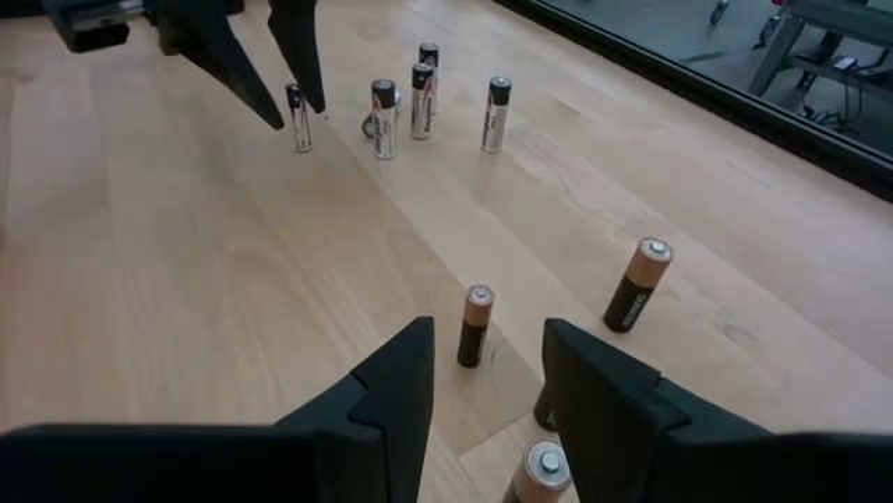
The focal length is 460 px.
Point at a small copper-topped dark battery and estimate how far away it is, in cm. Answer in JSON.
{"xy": [652, 257], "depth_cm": 17.4}
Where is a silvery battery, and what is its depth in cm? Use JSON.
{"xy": [500, 84], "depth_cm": 27.6}
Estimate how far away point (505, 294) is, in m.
0.217
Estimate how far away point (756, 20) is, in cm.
294.8
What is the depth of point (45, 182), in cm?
25.0
